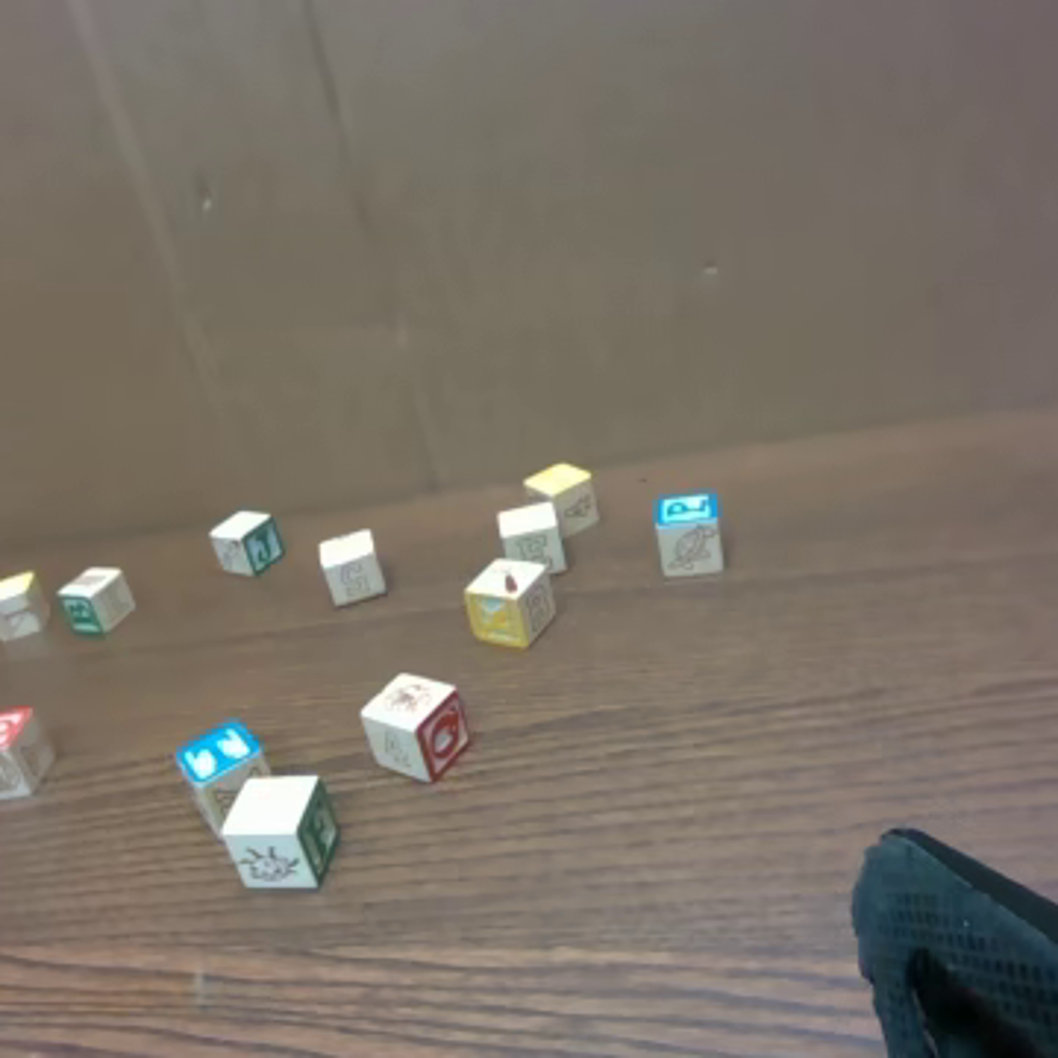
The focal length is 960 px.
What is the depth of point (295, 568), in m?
0.605
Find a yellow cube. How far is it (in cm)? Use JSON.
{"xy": [506, 598], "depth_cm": 44.9}
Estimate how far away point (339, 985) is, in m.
0.312
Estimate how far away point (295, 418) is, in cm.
66.4
